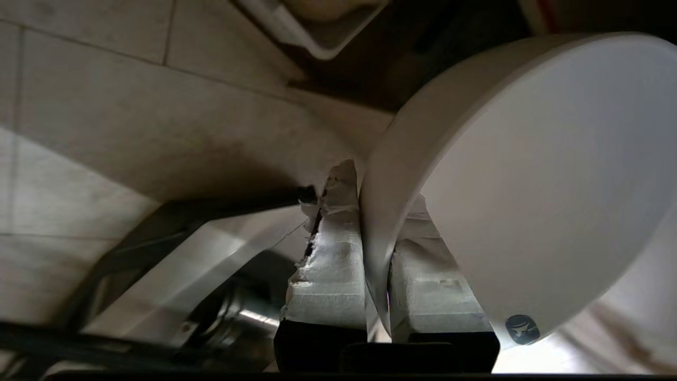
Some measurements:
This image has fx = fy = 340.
Q1. distance the surface at (265, 145) and the surface at (360, 61)
Reply in plain English.
A1. About 27.2cm apart.

Q2. Figure out whether the surface at (188, 170) or the surface at (127, 27) is nearer the camera. Reply in plain English.
A2. The surface at (127, 27) is closer.

Q3. How far is the surface at (360, 61) from me, looking through this camera? Reply in plain English.
A3. Roughly 55.4cm from the viewpoint.

Q4. How far does the surface at (265, 145) lie from the point of view of this shot? Reply in plain English.
A4. Somewhere near 71.7cm.

Q5. Give me the depth of the surface at (314, 48). Reply in plain English.
A5. 41.4cm from the camera.

